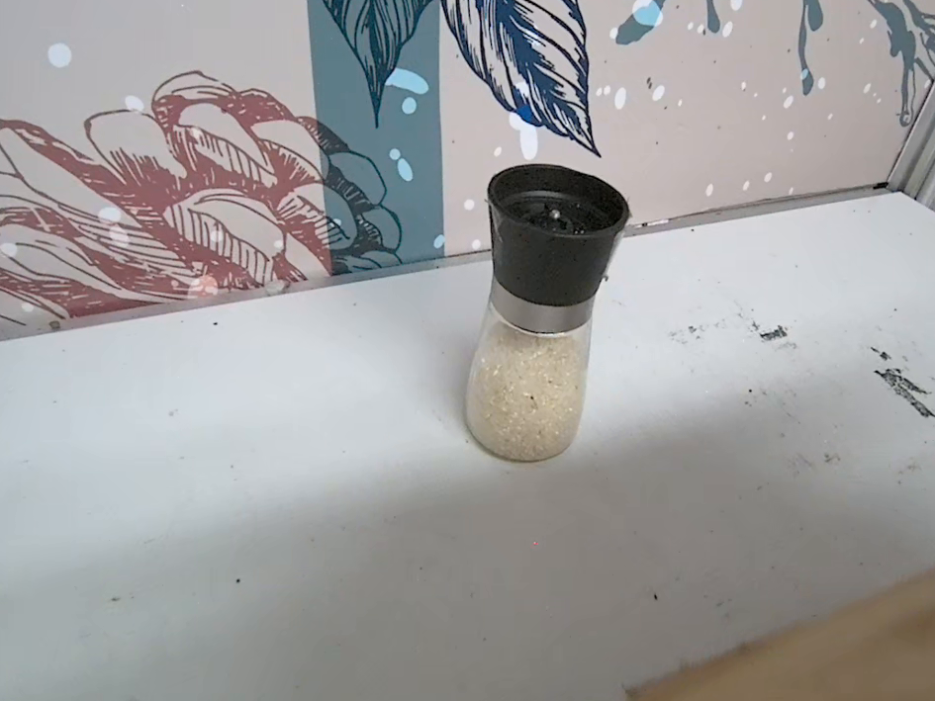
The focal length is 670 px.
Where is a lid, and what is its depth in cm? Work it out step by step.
Location: (556, 213)
Endpoints: (558, 166), (558, 306)
Size in the image = 306 - 166 = 140 px
Physical size: about 6.6 cm
Distance from the camera = focal length * physical size / size in the image = 670 * 6.6 / 140 = 31.6 cm
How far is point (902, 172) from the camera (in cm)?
76.3
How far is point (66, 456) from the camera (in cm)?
31.1
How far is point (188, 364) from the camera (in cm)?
36.8
